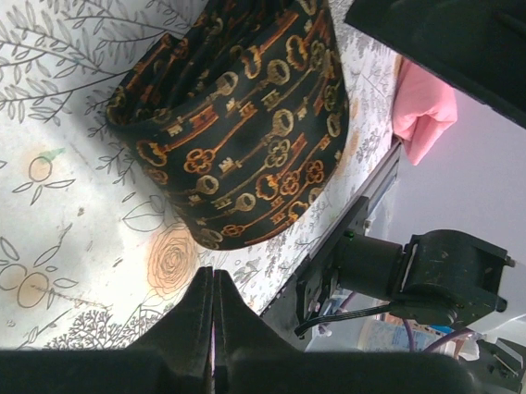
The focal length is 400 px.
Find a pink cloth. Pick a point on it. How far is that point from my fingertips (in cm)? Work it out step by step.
Where the fingertips would meet: pixel (215, 276), depth ≈ 14.9 cm
Pink cloth: pixel (425, 101), depth ≈ 51.4 cm
Forward = object depth − fingertip depth = 51.4 − 14.9 = 36.5 cm
Right of the fingertips ≈ 26.7 cm
Down from the fingertips ≈ -18.1 cm
Straight-line distance = √(forward² + right² + down²) = √(36.5² + 26.7² + (-18.1)²) = 48.7 cm
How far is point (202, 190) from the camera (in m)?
0.145
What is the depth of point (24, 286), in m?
0.134
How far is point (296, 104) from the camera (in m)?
0.145
